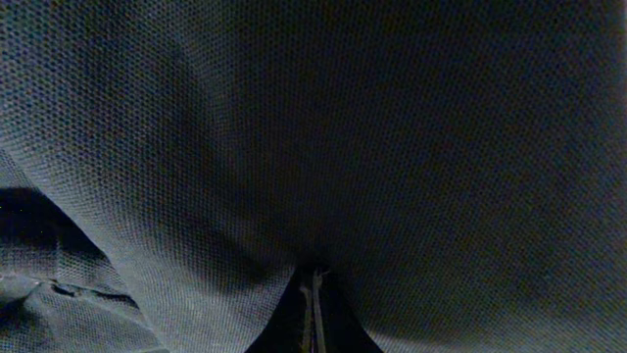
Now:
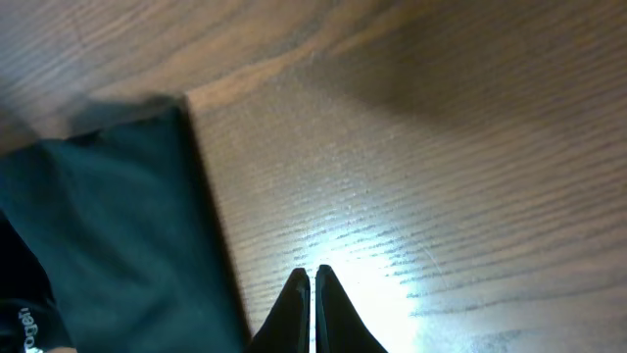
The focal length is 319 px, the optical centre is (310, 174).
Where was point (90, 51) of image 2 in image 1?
out of view
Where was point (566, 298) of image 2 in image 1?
out of view
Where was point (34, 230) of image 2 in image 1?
out of view
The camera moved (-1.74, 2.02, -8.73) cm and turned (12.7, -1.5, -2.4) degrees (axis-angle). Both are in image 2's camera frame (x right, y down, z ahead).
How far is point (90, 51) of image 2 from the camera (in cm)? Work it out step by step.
Same point in image 1: out of view, so can't triangulate
Depth ≈ 23.1 cm
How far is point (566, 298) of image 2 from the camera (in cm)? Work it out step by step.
Same point in image 1: out of view, so can't triangulate
Depth ≈ 16.5 cm
